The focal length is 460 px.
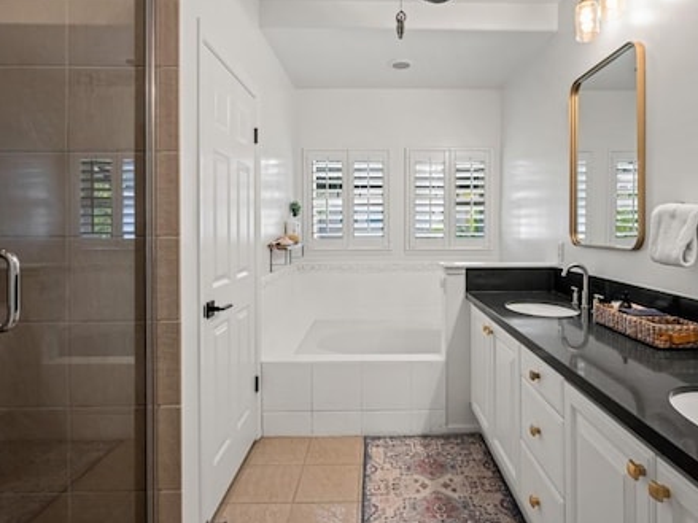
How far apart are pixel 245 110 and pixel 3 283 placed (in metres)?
1.50

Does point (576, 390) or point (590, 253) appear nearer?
point (576, 390)

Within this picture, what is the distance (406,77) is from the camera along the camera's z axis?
12.2 feet

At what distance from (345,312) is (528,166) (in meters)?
1.99

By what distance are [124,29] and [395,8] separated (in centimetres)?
173

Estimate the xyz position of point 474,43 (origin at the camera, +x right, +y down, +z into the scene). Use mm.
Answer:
(847, -1464, 2941)

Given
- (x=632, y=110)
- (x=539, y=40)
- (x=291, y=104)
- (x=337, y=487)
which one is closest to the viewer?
(x=632, y=110)

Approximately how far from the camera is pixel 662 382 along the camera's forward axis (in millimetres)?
1147

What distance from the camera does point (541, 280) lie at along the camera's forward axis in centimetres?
272

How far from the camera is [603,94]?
7.08 feet

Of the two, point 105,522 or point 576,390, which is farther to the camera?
point 105,522

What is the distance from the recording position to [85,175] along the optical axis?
1485mm

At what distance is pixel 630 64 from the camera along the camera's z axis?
1.92 meters

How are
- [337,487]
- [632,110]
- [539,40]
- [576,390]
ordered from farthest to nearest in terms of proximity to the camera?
[539,40], [337,487], [632,110], [576,390]

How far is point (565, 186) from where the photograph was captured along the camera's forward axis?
8.73ft

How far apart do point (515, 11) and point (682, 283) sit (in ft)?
6.48

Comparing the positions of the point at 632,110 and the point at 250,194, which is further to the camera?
the point at 250,194

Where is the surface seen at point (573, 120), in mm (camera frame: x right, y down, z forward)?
(1287, -813, 2499)

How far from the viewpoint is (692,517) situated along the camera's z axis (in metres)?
0.82

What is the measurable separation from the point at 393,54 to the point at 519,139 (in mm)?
1210

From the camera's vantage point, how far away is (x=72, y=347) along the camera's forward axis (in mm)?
1498

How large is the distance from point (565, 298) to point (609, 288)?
422 millimetres

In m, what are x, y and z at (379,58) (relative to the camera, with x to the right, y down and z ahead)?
(0.23, -1.50, 3.27)
